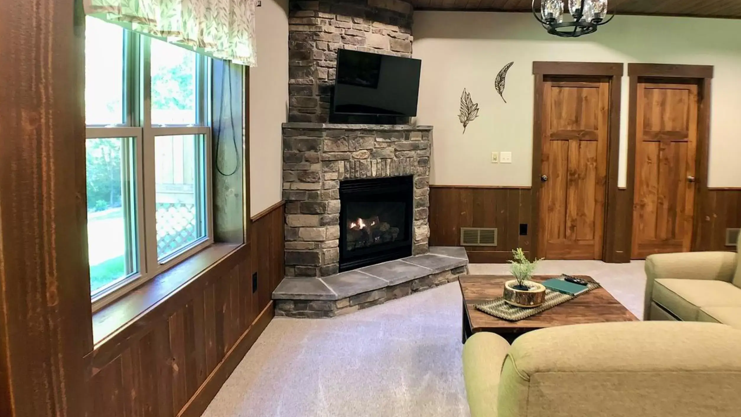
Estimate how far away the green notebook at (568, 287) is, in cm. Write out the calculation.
Edge pixels: (542, 282), (588, 289)
Physical size ≈ 27.0 cm
Size in the image = √((588 - 542)² + (289 - 282)²) = 47 px
Focal length ≈ 430 px
Depth = focal length × physical size / size in the image = 430 × 27.0 / 47 = 247.0 cm
